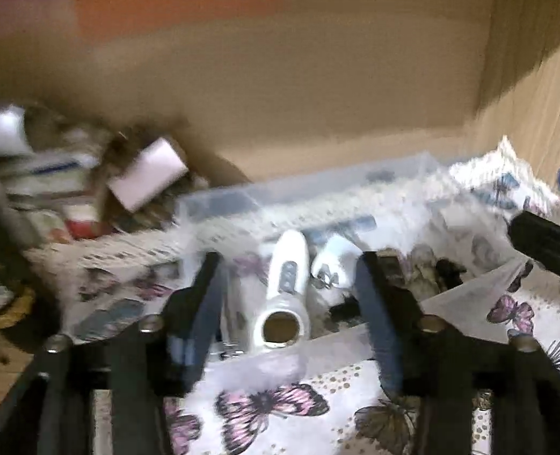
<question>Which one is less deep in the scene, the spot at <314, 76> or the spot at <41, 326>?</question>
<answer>the spot at <41, 326></answer>
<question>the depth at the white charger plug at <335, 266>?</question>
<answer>approx. 10.9 inches</answer>
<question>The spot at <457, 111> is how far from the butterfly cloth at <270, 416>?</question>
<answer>approx. 18.0 inches</answer>
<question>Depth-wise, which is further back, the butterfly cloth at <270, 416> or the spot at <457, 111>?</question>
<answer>the spot at <457, 111></answer>
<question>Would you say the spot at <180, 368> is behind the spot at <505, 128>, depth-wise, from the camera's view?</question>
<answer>no</answer>
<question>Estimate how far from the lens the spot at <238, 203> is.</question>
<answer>approx. 11.8 inches</answer>
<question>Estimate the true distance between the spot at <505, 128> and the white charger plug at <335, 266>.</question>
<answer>approx. 13.1 inches</answer>
